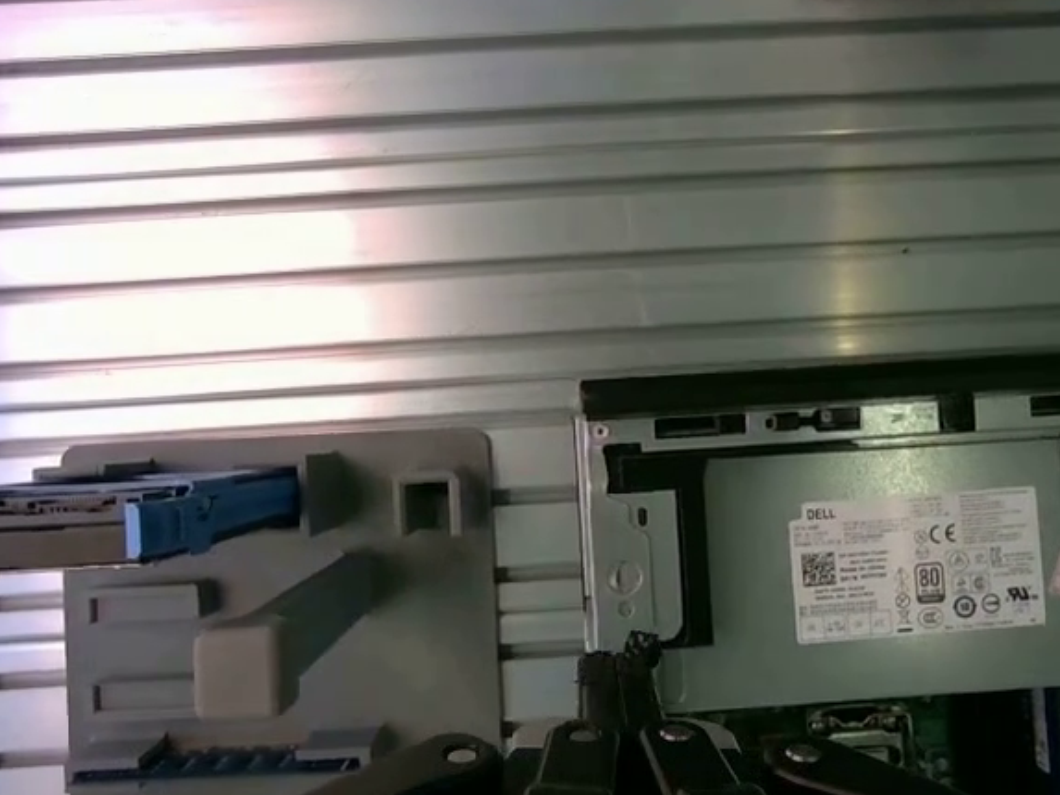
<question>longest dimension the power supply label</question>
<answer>0.077 m</answer>
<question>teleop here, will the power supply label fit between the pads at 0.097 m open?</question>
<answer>yes</answer>
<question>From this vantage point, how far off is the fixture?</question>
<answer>0.234 m</answer>
